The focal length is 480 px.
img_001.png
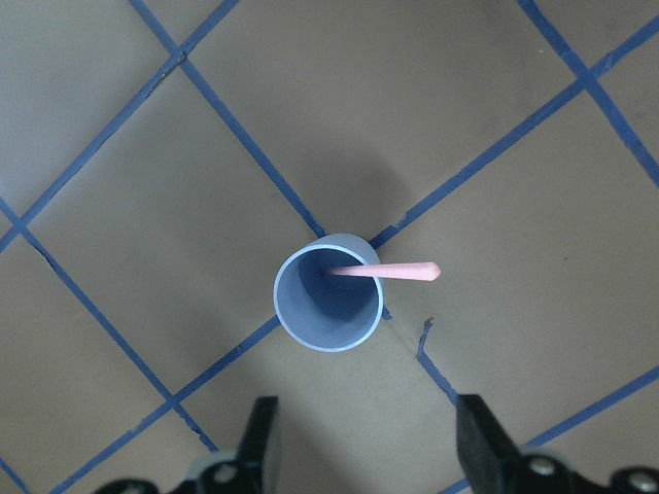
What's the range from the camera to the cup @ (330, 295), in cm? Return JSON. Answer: {"answer_cm": 42.3}
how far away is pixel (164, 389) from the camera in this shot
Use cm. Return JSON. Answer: {"answer_cm": 49.6}
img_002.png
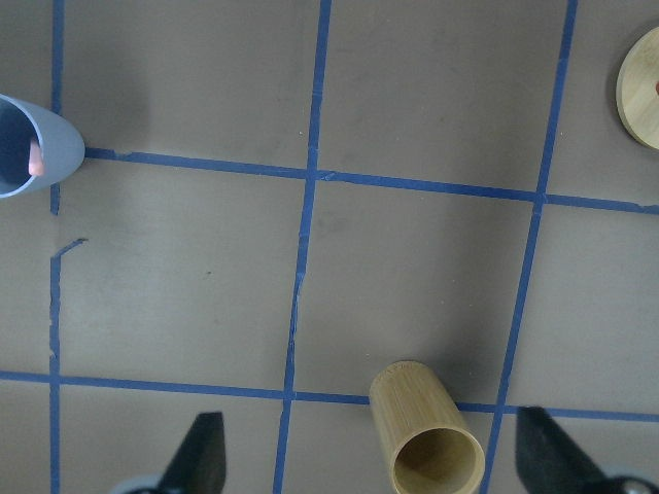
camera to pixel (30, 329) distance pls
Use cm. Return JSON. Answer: {"answer_cm": 48.6}
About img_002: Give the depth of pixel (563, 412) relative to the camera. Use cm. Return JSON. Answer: {"answer_cm": 53.9}
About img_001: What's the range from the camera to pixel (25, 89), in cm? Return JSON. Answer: {"answer_cm": 45.2}
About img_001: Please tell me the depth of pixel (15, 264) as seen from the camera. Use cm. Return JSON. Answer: {"answer_cm": 49.6}
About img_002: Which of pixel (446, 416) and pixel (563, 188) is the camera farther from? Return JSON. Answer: {"answer": "pixel (563, 188)"}
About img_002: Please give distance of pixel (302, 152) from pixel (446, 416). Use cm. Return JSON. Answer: {"answer_cm": 27.5}
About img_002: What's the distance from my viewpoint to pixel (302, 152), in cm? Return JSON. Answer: {"answer_cm": 46.9}
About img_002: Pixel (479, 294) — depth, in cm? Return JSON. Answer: {"answer_cm": 50.7}
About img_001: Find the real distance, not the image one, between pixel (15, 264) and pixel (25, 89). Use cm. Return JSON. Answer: {"answer_cm": 17.7}
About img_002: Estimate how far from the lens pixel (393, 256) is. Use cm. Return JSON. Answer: {"answer_cm": 49.4}
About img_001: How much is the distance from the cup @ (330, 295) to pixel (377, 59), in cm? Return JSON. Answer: {"answer_cm": 20.3}
